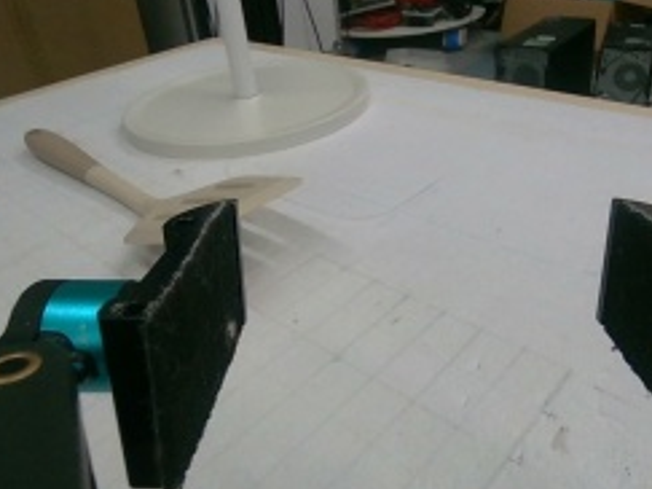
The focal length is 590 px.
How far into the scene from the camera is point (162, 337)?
7.2cm

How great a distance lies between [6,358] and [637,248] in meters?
0.089

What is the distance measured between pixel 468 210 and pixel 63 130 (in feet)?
1.221

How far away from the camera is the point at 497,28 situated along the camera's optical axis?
10.518 ft

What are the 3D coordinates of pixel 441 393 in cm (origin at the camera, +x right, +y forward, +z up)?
(4.3, 21.8, -5.5)

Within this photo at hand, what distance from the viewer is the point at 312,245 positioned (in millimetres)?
312

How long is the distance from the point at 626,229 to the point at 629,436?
129 millimetres

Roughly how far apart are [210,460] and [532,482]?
10.7cm

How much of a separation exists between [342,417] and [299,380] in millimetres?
26

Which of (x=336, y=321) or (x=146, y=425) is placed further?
(x=336, y=321)

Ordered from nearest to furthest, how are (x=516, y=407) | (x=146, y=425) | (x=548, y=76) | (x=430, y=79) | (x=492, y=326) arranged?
(x=146, y=425)
(x=516, y=407)
(x=492, y=326)
(x=430, y=79)
(x=548, y=76)

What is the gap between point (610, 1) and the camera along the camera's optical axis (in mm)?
2230

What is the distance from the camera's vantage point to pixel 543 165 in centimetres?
36.1

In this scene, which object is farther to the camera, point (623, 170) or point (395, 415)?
point (623, 170)

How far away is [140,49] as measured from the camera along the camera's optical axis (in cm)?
211.8

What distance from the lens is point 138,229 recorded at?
32.7 centimetres

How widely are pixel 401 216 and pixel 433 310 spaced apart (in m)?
0.084

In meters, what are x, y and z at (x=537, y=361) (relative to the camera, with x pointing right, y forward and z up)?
(0.083, 0.224, -0.045)

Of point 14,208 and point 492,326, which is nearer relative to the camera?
point 492,326

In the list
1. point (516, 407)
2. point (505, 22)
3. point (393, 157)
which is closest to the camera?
point (516, 407)

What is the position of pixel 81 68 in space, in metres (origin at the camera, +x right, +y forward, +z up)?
(-0.823, 1.994, 0.598)

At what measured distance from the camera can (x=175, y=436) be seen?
7.5cm

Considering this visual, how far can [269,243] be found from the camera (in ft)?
1.047
